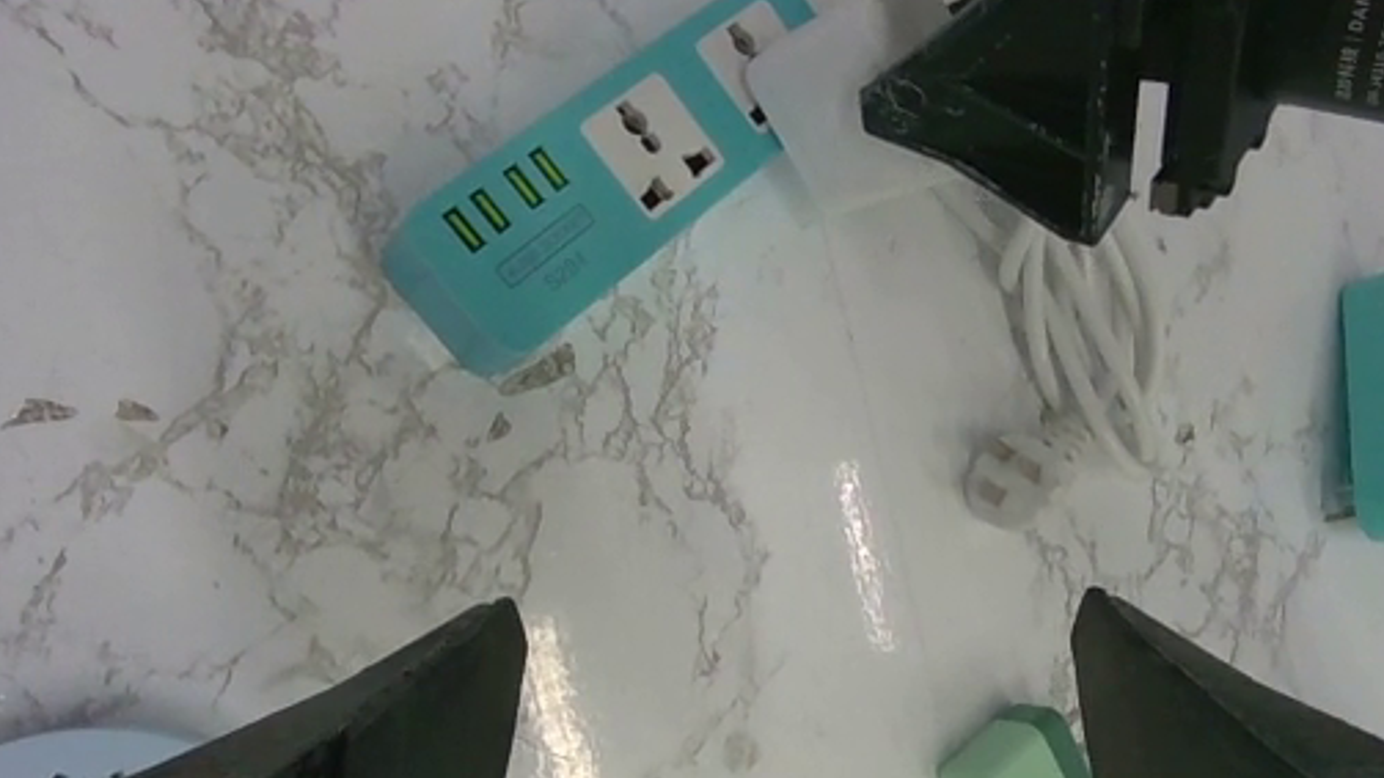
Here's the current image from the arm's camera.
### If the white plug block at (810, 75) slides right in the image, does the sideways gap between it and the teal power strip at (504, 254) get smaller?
no

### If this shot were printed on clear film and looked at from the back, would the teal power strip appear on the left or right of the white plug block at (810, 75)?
right

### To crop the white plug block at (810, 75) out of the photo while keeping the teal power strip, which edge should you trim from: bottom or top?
top

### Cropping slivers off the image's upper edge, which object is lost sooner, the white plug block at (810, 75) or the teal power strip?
the white plug block

